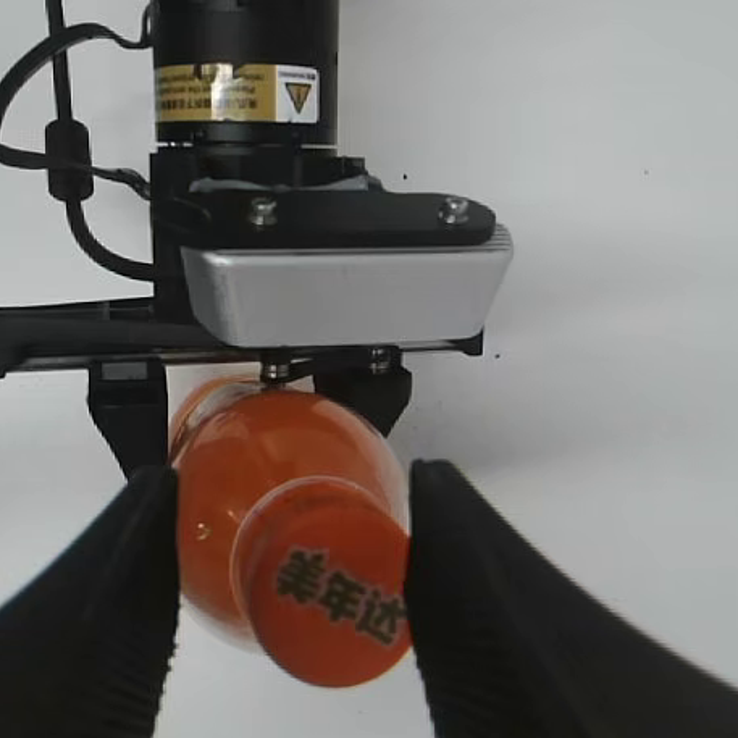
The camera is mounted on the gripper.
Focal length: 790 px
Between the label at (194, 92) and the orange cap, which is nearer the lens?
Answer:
orange cap
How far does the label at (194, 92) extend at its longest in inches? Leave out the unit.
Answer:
1.9
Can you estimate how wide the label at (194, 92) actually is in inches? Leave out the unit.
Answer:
0.5
